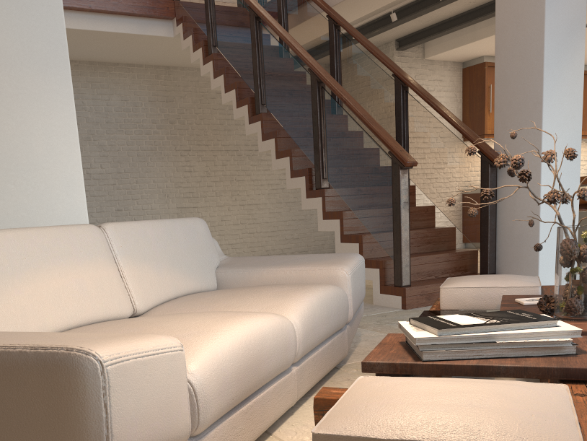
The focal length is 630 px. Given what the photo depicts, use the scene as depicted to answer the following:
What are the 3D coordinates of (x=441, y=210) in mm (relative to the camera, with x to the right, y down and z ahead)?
(1279, -76, 5578)

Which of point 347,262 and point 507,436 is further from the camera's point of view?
point 347,262

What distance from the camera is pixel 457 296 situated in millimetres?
2664

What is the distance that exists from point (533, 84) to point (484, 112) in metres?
5.21

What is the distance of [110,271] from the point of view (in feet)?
7.92

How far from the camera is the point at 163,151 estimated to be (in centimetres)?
940

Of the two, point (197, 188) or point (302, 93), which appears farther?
point (197, 188)

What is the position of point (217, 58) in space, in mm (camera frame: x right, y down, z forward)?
(-814, -1680, 7139)

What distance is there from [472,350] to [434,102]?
14.4ft

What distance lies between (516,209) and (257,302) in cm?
318

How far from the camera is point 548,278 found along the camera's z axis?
485 cm

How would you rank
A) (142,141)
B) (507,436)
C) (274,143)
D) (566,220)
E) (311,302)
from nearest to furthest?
(507,436) → (311,302) → (566,220) → (274,143) → (142,141)

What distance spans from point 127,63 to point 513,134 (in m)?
7.93

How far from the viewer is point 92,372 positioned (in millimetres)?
1177

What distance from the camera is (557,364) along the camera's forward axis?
1.39m

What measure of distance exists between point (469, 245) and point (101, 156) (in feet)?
18.9

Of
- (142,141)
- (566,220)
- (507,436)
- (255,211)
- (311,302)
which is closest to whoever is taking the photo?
(507,436)

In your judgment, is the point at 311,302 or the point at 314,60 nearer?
the point at 311,302

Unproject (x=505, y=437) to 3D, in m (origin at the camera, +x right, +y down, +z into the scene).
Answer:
(0.31, 0.32, 0.89)

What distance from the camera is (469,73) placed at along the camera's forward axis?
33.3 ft

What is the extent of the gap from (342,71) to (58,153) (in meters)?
4.20

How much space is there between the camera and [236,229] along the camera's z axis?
9976mm

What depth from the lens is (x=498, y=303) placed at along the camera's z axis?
2611mm
